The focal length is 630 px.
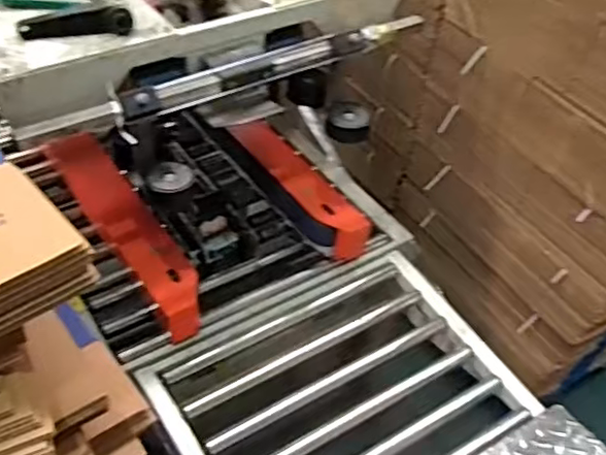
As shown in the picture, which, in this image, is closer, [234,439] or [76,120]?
[76,120]

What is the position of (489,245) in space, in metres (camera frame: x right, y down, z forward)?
(0.425, 0.049, 1.499)

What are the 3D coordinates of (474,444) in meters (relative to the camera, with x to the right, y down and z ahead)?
(0.287, 0.366, 1.045)

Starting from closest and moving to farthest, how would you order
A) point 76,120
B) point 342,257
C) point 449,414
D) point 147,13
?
point 76,120, point 147,13, point 449,414, point 342,257

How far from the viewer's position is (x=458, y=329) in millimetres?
1192

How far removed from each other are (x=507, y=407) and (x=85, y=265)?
85.0cm

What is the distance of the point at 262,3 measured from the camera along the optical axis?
1069 millimetres

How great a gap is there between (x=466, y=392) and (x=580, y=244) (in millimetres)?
372

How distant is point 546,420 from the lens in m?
1.095

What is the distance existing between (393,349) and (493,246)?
0.427m

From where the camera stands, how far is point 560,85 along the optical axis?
47.79 inches

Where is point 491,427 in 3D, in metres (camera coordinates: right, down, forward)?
(0.323, 0.347, 1.078)

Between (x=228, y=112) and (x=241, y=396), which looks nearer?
(x=228, y=112)

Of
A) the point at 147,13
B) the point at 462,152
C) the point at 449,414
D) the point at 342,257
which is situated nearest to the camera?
the point at 147,13

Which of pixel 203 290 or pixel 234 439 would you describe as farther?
pixel 203 290

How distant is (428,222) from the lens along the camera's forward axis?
1.661 meters

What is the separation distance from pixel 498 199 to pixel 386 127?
0.376 meters

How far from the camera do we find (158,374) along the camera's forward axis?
3.462 ft

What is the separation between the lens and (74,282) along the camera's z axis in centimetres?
55.6

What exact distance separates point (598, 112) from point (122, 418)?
93.1 centimetres

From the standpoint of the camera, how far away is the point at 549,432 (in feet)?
3.536

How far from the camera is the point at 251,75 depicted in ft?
3.226

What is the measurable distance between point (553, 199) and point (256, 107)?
2.096ft
